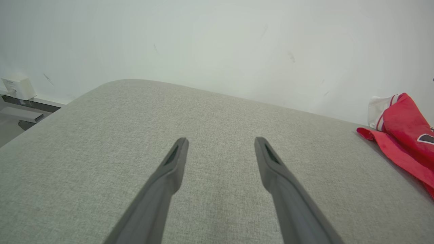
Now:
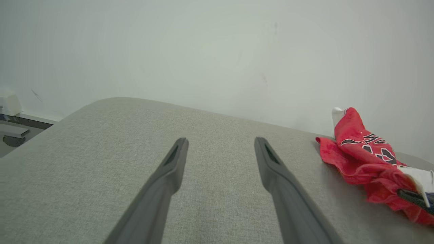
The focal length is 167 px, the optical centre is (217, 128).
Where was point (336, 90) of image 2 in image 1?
[376, 72]
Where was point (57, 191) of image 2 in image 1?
[53, 193]
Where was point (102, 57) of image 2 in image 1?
[111, 35]
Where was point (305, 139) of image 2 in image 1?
[344, 129]
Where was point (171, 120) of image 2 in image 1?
[187, 105]
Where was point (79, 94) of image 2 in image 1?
[89, 77]
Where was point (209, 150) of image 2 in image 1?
[234, 143]
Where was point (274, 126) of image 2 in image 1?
[305, 113]
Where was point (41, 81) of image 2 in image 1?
[51, 64]
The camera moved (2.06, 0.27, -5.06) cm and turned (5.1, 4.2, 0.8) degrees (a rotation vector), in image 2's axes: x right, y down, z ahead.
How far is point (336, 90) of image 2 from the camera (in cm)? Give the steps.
Match in image 1: (376, 72)
Lens distortion: too large to triangulate
Depth by eye ≈ 59.6 cm
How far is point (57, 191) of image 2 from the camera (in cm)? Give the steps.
Match in image 1: (53, 193)
Lens distortion: too large to triangulate
Depth by eye ≈ 17.9 cm
